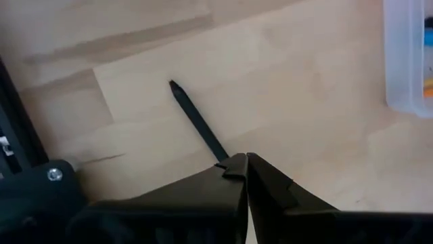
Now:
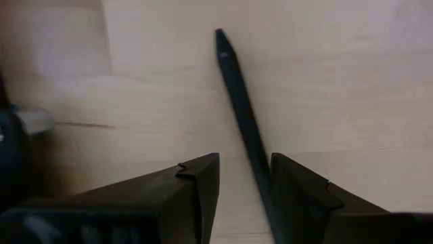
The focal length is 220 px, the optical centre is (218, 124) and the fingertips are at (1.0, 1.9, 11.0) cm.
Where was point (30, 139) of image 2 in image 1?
[77, 175]
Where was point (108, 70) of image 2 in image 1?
[110, 120]
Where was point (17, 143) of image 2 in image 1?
[71, 178]
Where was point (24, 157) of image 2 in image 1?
[77, 185]
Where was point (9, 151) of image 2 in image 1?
[68, 183]
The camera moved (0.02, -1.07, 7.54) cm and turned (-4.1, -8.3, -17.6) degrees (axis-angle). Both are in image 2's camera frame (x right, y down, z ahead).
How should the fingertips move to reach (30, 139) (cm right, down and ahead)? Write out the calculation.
Match in image 1: (77, 175)
Lens distortion: small
With the camera's turn undone = (77, 175) rotated by (4.1, 8.3, 17.6) degrees = (113, 119)
Shift in x = 113 - 30 = 83 px
Pixels from centre = 113 - 218 = -105 px
Depth = (focal length * move right - pixels from centre * move ahead) / shift = (220 * 0.02 - (-105) * 7.54) / 83 = (4.4 - (-791.7)) / 83 = 796.1 / 83 = 9.6 cm
Right of the camera = (x - centre x) * depth / focal length = (30 - 218) * 9.6 / 220 = -8.2 cm
Down from the camera = (y - centre y) * depth / focal length = (139 - 124) * 9.6 / 220 = 0.7 cm
Offset = (right, down, depth) - fingertips = (-8.2, 0.7, 9.6) - (1.0, 1.9, 11.0) = (-9.2, -1.2, -1.4) cm
If I closed now, would that point be between the fingertips? no
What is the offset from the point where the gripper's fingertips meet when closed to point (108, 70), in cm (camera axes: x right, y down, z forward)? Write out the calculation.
Match in image 1: (110, 120)
Lens distortion: small
With the camera's turn undone = (110, 120) rotated by (4.1, 8.3, 17.6) degrees = (154, 79)
Shift in x = 154 - 108 = 46 px
Pixels from centre = 154 - 218 = -64 px
Depth = (focal length * move right - pixels from centre * move ahead) / shift = (220 * 0.02 - (-64) * 7.54) / 46 = (4.4 - (-482.56)) / 46 = 486.96 / 46 = 10.6 cm
Right of the camera = (x - centre x) * depth / focal length = (108 - 218) * 10.6 / 220 = -5.3 cm
Down from the camera = (y - centre y) * depth / focal length = (70 - 124) * 10.6 / 220 = -2.6 cm
Offset = (right, down, depth) - fingertips = (-5.3, -2.6, 10.6) - (1.0, 1.9, 11.0) = (-6.3, -4.5, -0.4) cm
If I closed now, would that point be between the fingertips? no
